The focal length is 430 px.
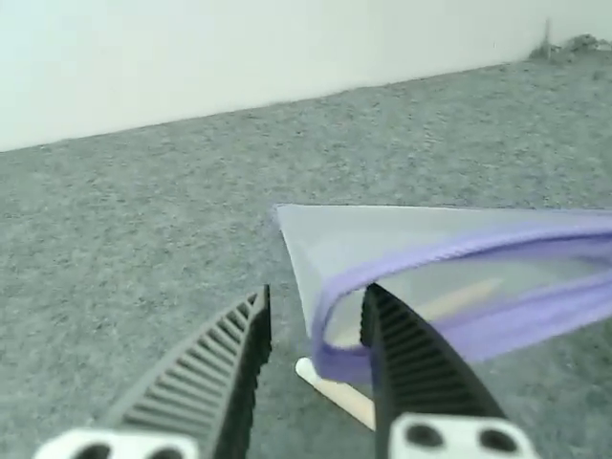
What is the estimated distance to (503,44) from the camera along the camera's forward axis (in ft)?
1.830

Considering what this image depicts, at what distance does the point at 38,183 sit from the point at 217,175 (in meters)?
0.144

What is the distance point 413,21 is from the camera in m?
0.479

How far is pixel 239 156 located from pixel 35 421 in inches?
10.01

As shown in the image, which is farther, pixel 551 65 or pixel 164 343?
pixel 551 65

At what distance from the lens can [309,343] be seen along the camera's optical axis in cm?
26.1

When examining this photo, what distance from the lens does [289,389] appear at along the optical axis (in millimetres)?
240

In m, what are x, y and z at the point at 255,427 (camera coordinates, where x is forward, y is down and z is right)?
(0.225, 0.103, -0.026)

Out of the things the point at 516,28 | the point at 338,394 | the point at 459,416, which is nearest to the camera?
the point at 459,416

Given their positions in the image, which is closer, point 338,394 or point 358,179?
point 338,394

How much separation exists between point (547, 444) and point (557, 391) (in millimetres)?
34

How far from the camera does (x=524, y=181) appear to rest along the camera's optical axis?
1.282 feet

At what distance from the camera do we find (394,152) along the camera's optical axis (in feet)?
1.355

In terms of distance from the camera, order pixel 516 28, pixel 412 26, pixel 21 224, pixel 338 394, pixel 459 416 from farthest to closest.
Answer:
1. pixel 516 28
2. pixel 412 26
3. pixel 21 224
4. pixel 338 394
5. pixel 459 416

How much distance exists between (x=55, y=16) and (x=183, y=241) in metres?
0.208

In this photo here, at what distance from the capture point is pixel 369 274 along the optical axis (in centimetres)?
12.1

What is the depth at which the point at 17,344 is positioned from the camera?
9.90 inches

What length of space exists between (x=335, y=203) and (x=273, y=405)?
175 millimetres

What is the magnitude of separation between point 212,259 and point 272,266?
1.66 inches

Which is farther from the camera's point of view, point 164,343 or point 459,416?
point 164,343

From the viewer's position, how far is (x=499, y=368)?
10.08 inches

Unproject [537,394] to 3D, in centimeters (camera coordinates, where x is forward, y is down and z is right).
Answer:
(24.5, 9.3, 13.2)

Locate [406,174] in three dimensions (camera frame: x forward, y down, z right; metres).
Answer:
(0.390, -0.050, 0.092)
